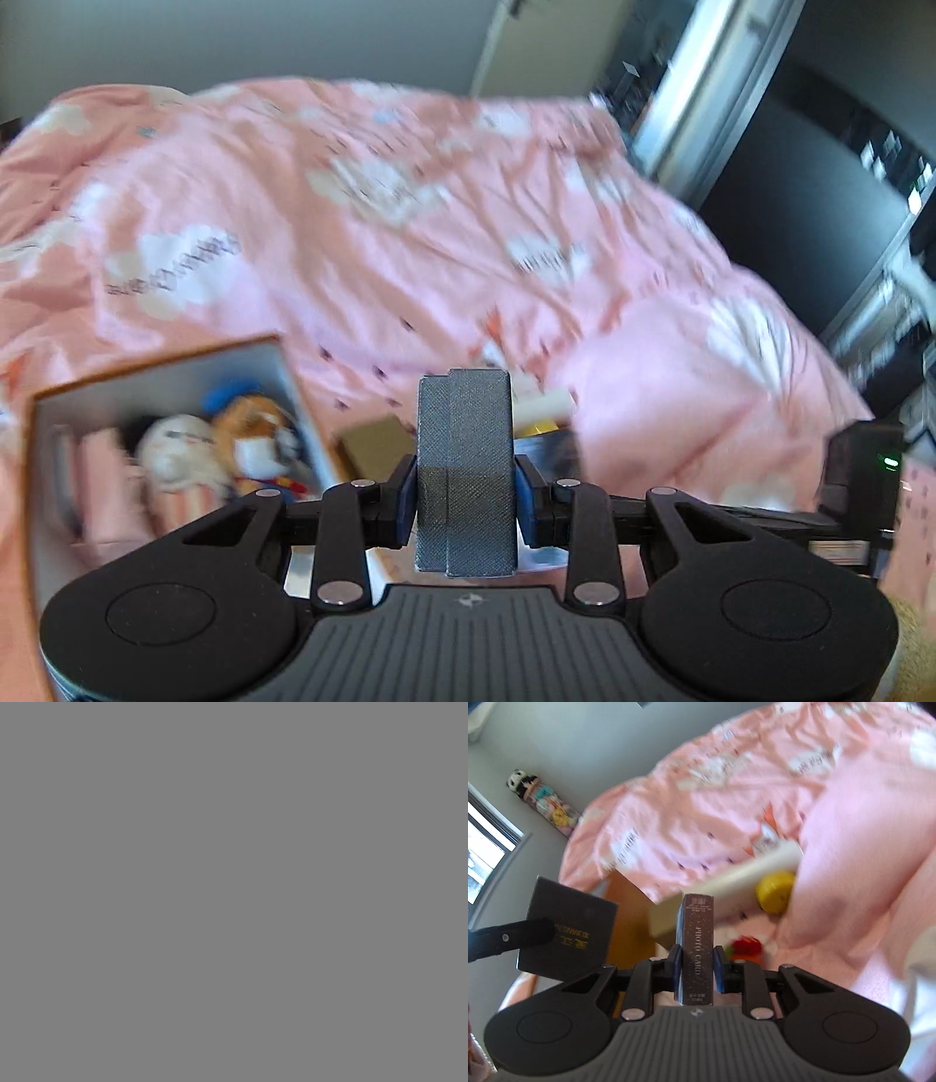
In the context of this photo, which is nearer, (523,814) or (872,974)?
(872,974)

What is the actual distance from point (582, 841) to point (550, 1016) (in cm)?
97.1

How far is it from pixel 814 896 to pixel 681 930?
0.409ft

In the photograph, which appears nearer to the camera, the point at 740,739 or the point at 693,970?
the point at 693,970

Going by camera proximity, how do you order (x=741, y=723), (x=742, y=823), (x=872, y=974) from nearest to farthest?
(x=872, y=974) < (x=742, y=823) < (x=741, y=723)

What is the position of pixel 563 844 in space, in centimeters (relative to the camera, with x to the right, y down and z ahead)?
(-138.4, -55.6, 186.7)

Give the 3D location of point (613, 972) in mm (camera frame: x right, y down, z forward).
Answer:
(-36, 31, 83)

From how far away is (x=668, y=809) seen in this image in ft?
1.642

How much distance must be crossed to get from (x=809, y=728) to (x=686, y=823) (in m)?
0.499

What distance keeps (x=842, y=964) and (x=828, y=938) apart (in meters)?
0.026

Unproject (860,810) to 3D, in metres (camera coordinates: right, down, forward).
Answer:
(0.142, -0.078, 0.142)

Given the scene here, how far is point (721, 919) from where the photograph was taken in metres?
0.301

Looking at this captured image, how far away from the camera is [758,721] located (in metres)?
0.652

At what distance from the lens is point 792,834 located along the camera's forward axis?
0.298 metres

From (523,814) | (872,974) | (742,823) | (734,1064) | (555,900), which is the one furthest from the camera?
(523,814)

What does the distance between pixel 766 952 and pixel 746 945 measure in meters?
0.037

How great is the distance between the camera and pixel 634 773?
1.722 metres

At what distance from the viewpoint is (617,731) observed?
1.400 metres

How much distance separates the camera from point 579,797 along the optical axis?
1.782 metres

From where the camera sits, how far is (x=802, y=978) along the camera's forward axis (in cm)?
7.8

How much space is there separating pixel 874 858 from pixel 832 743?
0.456 metres

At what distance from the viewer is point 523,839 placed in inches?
57.69

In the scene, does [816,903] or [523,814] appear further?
[523,814]
